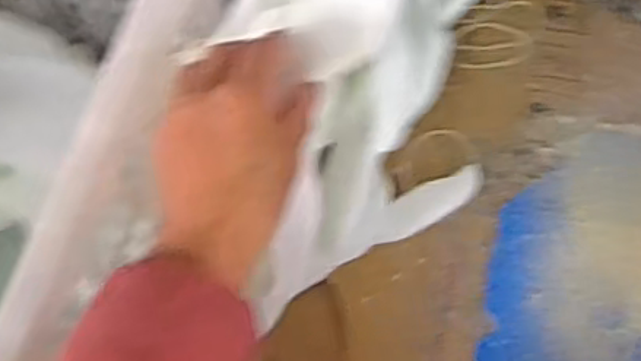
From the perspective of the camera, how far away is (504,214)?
60.2cm

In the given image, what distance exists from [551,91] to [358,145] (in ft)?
0.581

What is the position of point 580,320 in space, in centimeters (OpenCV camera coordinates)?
(18.2, 9.7, 55.9)

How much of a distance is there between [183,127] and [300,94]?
86 mm

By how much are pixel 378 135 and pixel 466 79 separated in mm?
131

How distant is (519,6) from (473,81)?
2.92 inches

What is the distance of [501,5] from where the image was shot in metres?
0.682

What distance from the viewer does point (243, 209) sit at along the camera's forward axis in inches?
18.24

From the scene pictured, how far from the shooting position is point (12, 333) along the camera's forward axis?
51.2 centimetres

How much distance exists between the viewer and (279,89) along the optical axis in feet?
1.646

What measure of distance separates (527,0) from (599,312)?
0.880 ft

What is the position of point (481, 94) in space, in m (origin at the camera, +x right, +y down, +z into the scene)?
(0.129, -0.069, 0.662)

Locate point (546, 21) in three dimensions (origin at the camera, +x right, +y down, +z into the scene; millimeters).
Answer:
(184, -130, 671)

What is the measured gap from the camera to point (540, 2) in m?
0.679

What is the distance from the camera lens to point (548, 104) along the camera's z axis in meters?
0.646

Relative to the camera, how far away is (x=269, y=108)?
1.597ft

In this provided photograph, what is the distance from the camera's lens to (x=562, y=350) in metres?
0.554
